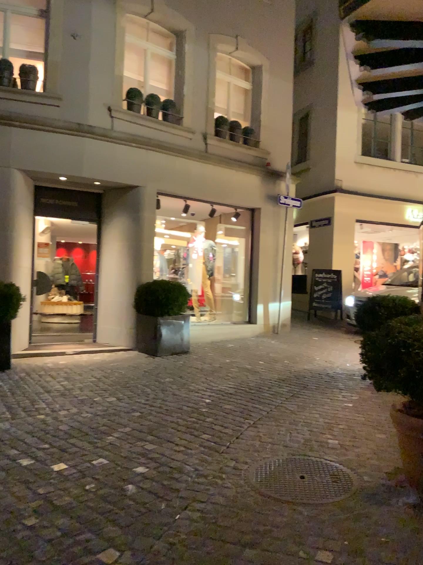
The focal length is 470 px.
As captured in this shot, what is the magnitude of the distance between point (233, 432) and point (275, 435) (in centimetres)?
33

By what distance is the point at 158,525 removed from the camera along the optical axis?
7.86 ft

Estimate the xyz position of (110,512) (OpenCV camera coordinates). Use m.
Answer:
(-0.54, 1.26, 2.50)

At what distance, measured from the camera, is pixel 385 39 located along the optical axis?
3.41 meters

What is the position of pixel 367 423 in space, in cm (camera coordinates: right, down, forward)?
(132, 124, 393)

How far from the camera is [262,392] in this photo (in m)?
4.84

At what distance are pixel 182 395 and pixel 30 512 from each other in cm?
236

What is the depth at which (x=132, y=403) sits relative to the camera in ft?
14.4

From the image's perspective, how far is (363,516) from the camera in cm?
249

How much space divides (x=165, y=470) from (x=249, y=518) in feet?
2.43

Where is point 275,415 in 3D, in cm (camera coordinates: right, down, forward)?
(57, 123, 415)

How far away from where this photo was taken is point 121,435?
361 cm

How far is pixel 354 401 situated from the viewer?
4.52 m

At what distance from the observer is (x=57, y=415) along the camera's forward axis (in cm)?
401

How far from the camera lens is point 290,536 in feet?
7.52
